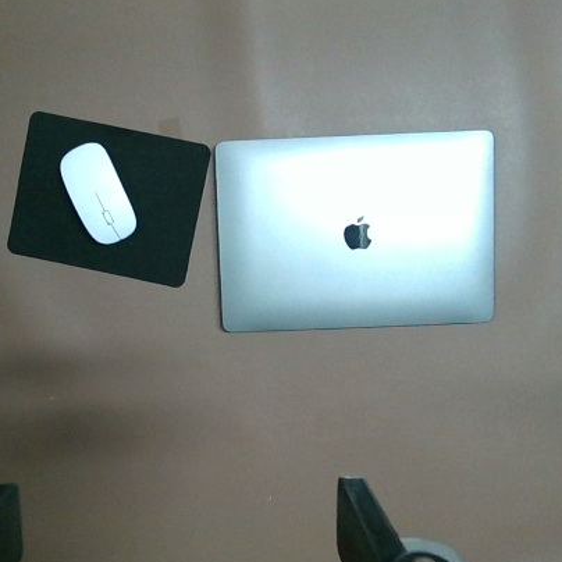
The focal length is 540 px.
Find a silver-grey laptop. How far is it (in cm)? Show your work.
Pixel: (345, 233)
Edges: (218, 237), (493, 226)
Apparent size = sqrt((493 - 218)^2 + (237 - 226)^2) = 275 px
Actual size ≈ 30.2 cm
Depth = focal length * actual size / apparent size = 540 * 30.2 / 275 = 59.3 cm
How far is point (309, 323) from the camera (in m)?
0.604
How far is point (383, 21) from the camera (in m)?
0.579
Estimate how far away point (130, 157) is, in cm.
60.0
